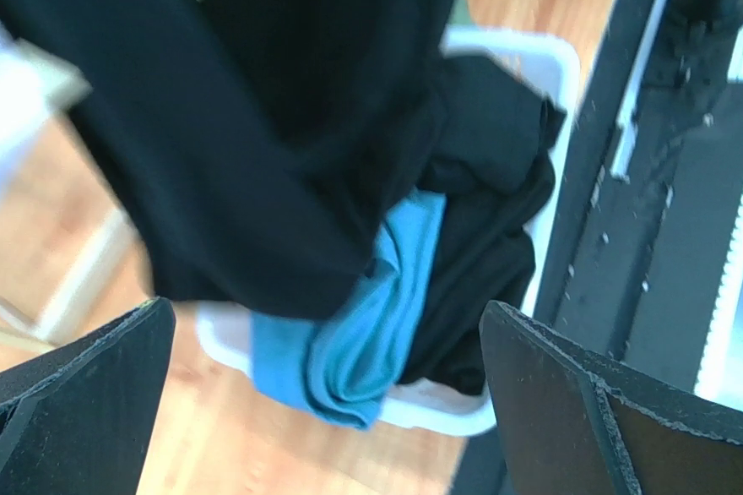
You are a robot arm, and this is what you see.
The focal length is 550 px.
As seen in the photo, from the white perforated plastic basket @ (425, 404) the gripper is off to the left.
Relative to the blue cloth @ (327, 363), the white perforated plastic basket @ (425, 404) is, in the camera's directions, 7.2 cm right, 3.8 cm down and 3.5 cm forward.
